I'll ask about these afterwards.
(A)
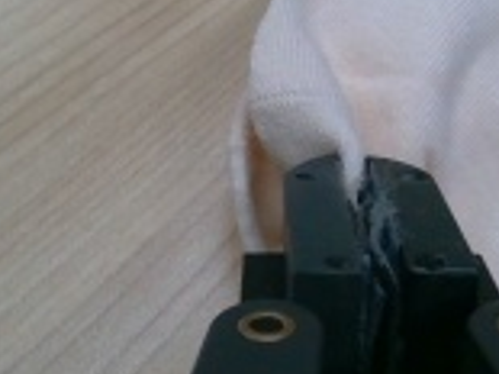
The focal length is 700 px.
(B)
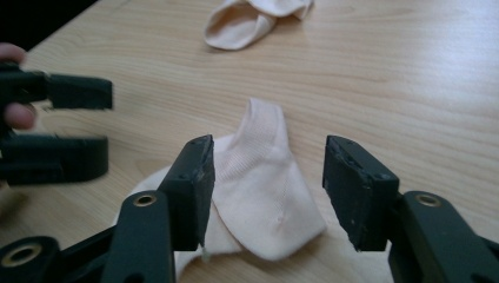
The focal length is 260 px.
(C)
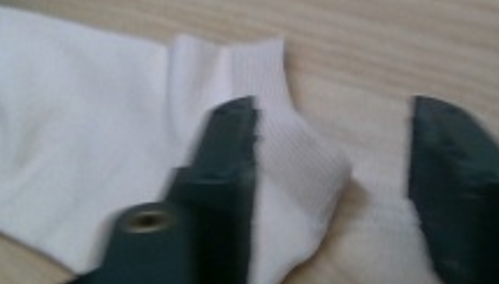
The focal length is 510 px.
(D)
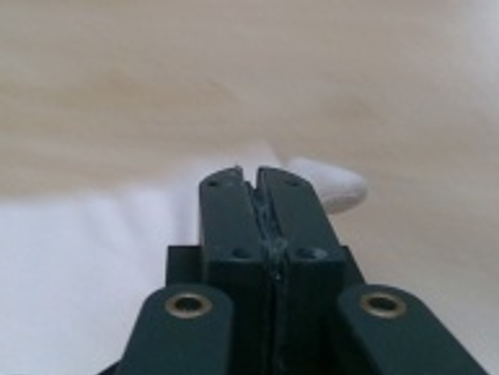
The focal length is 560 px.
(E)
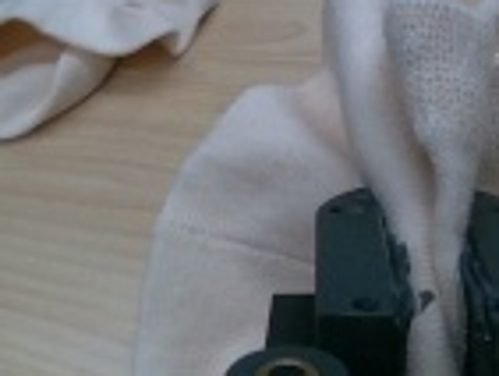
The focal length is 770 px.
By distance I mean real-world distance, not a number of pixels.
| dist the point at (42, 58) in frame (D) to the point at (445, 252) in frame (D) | 16.7 cm |
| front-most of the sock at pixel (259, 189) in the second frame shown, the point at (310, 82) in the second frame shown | the sock at pixel (259, 189) in the second frame shown |
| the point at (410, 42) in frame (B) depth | 20.2 cm |
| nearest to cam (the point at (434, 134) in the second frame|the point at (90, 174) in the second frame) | the point at (90, 174) in the second frame |
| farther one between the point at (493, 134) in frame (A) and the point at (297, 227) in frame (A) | the point at (493, 134) in frame (A) |
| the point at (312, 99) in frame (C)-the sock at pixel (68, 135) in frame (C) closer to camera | the point at (312, 99) in frame (C) |
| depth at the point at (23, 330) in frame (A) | 11.6 cm |
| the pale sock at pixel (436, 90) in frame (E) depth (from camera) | 9.8 cm |
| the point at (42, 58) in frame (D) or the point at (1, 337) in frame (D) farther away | the point at (42, 58) in frame (D) |
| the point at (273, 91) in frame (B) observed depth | 20.6 cm |
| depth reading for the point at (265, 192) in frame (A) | 12.2 cm |
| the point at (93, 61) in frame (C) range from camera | 19.2 cm |
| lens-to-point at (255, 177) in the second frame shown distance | 15.6 cm |
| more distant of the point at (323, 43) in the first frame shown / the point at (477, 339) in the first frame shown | the point at (323, 43) in the first frame shown |
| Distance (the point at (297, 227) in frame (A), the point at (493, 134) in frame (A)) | 5.1 cm |
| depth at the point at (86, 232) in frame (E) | 26.5 cm |
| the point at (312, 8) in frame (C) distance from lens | 17.1 cm |
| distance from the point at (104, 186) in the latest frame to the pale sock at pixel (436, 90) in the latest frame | 19.5 cm |
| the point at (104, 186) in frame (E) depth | 27.8 cm |
